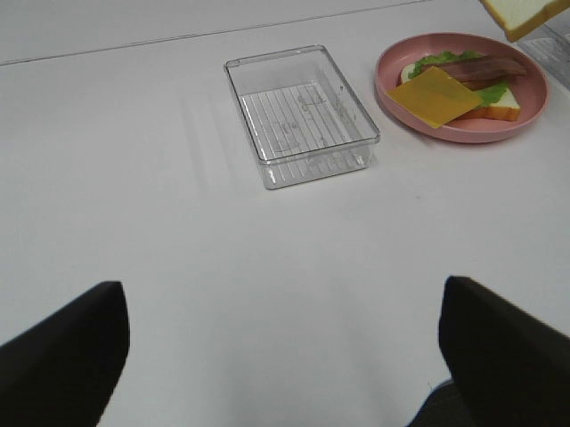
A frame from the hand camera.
What's the depth to pixel (531,289)? Answer in millimeters. Answer in JSON.
Answer:
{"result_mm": 394}
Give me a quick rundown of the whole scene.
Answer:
A wrist camera looks down at a mostly empty white table, with dark gripper fingers at the lower left and right. Near the far edge there's an empty wire basket, and to its right a pink dish holding bread, greens, a yellow square slice and a brownish strip. Another piece of bread is partly in view at the top right corner.
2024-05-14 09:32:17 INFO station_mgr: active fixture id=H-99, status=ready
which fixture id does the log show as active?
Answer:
The active fixture id is H-99.
Is the plate at (463,135) at a shallower depth than pixel (233,41)? Answer in JSON.
Answer:
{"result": true}
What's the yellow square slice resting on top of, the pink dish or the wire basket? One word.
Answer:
Dish
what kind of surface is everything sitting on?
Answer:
A plain white tabletop
